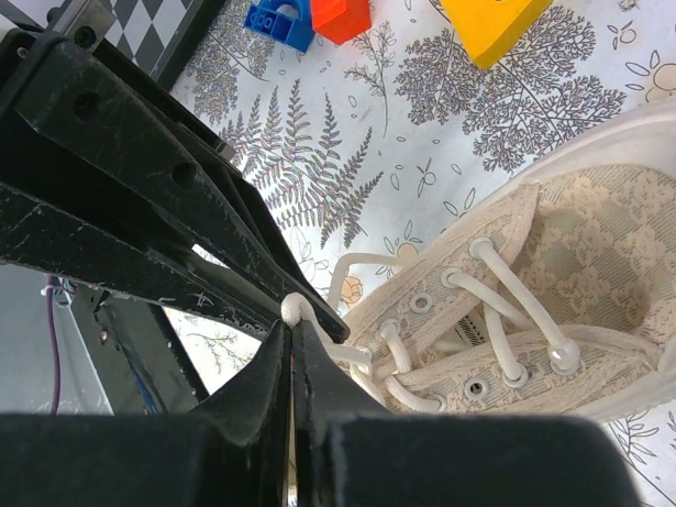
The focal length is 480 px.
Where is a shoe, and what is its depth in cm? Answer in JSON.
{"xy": [571, 307], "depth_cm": 17.9}
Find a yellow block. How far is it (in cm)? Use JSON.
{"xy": [494, 22], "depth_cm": 21.6}
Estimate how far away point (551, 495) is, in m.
0.030
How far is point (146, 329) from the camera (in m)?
0.431
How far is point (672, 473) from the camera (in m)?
0.184
